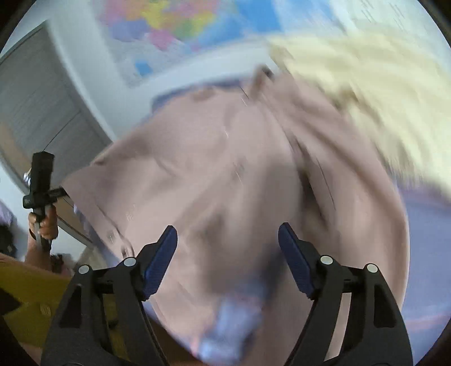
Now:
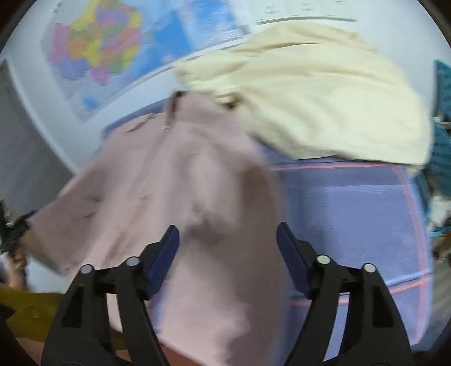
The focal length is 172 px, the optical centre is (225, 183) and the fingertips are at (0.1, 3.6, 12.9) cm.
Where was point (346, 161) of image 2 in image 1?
[438, 200]
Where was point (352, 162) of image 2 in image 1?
[441, 201]
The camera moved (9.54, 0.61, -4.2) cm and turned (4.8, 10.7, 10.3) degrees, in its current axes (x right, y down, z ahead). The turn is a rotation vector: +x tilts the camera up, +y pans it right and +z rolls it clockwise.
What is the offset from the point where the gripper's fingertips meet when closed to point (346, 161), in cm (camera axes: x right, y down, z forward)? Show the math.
Same point in image 1: (438, 200)
Lens distortion: too large to triangulate
Depth ≈ 18.3 cm
Right of the camera ≈ 15.8 cm
Down from the camera ≈ -2.9 cm
Offset = (right, down, depth) − fingertips = (15.8, -2.9, 18.3) − (0.1, 3.6, 12.9) = (15.7, -6.5, 5.4) cm
Between the fingers? no
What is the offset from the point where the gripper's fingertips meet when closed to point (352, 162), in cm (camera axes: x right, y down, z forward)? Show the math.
Same point in image 1: (441, 201)
Lens distortion: too large to triangulate
Depth ≈ 17.9 cm
Right of the camera ≈ 16.6 cm
Down from the camera ≈ -2.8 cm
Offset = (right, down, depth) − fingertips = (16.6, -2.8, 17.9) − (0.1, 3.6, 12.9) = (16.5, -6.4, 5.0) cm
Between the fingers? no
